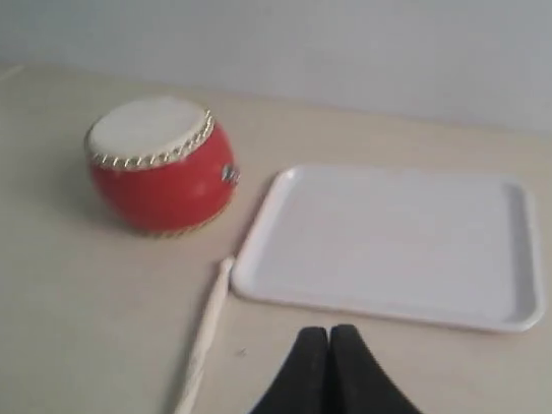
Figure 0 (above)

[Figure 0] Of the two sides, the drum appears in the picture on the left.
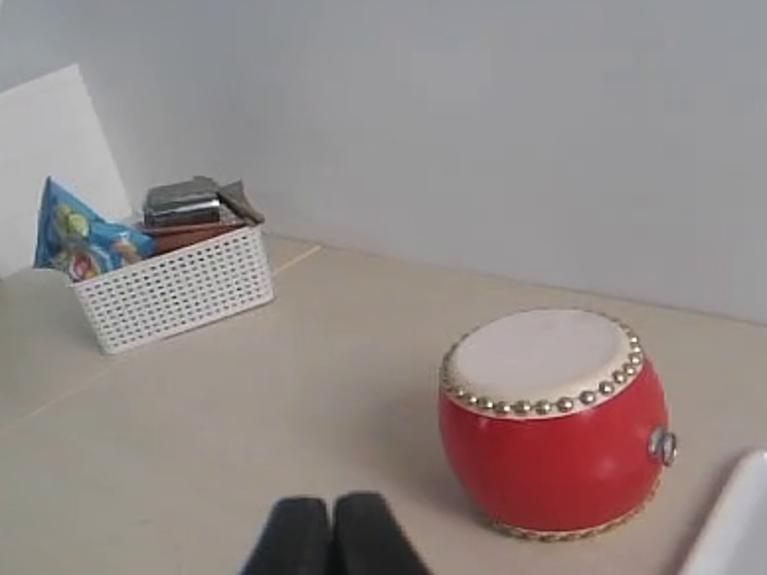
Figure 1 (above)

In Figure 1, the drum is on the right.
